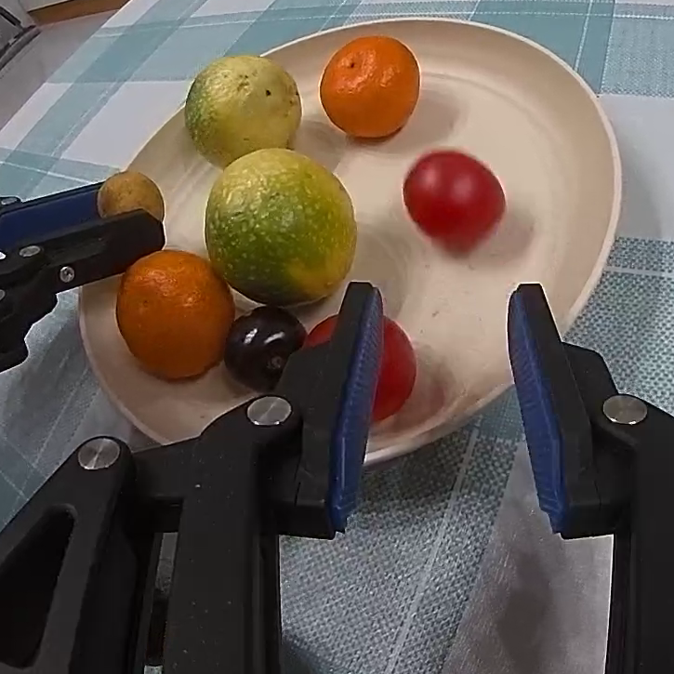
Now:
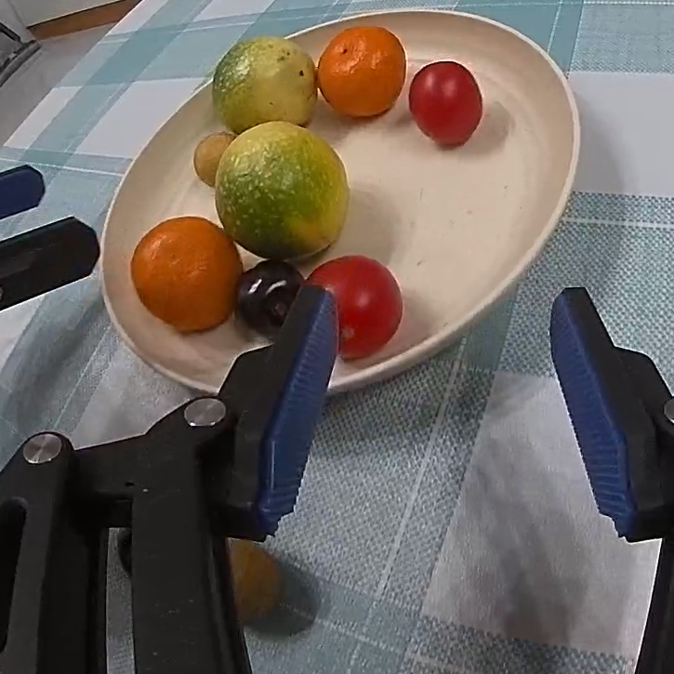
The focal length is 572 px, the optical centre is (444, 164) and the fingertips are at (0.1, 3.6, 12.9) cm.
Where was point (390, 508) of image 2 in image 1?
[399, 589]
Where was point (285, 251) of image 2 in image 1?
[284, 297]
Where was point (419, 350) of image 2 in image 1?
[438, 420]
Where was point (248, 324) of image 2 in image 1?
[238, 378]
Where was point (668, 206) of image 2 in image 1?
out of view
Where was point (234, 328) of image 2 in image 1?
[224, 380]
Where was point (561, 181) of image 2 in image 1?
[596, 224]
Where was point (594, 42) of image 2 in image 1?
[625, 61]
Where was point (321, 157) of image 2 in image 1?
[325, 193]
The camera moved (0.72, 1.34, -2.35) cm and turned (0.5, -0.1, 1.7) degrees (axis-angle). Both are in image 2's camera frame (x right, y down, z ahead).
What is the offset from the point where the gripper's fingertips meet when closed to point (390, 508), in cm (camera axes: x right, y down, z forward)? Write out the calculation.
Same point in image 1: (399, 589)
Lens distortion: too large to triangulate
Depth by eye ~ 13.8 cm
Right of the camera ~ -1.5 cm
Down from the camera ~ 9.6 cm
From the fingertips = (right, down, depth) - fingertips = (-1.5, 9.6, 13.8) - (0.1, 3.6, 12.9) = (-1.6, 6.0, 0.9) cm
Would closing now pinch that exact spot? no
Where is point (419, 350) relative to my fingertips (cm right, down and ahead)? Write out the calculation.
Same point in image 1: (438, 420)
Lens distortion: too large to triangulate
Depth by eye ~ 14.3 cm
Right of the camera ~ -0.6 cm
Down from the camera ~ 4.8 cm
From the fingertips = (right, down, depth) - fingertips = (-0.6, 4.8, 14.3) - (0.1, 3.6, 12.9) = (-0.7, 1.2, 1.4) cm
Would closing now pinch that exact spot? maybe
